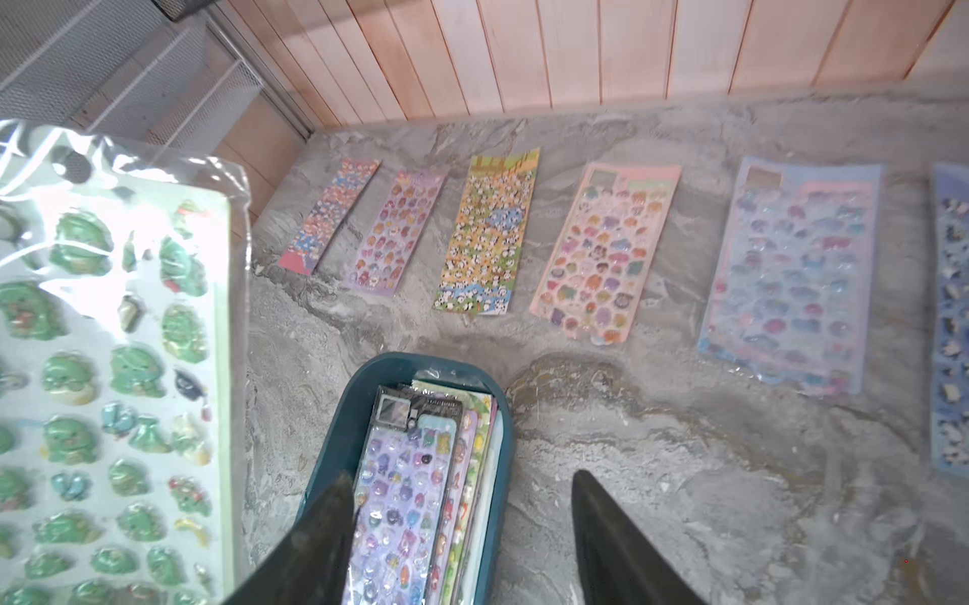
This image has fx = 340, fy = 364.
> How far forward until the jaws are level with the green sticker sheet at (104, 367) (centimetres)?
That'd be 3.9 cm.
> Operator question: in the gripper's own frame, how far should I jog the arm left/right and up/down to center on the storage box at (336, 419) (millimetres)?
It's 121 mm left and 145 mm down.
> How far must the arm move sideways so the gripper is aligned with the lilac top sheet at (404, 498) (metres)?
Something like 0.056 m left.
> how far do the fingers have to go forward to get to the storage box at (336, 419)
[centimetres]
Around 17.0 cm forward.
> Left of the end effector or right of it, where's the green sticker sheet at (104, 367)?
That's left.
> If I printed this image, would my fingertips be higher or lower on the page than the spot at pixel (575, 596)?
In the image, the fingertips appear higher than the spot at pixel (575, 596).
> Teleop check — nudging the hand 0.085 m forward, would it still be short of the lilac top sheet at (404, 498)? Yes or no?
Yes.
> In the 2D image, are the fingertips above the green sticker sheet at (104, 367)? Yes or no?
No.
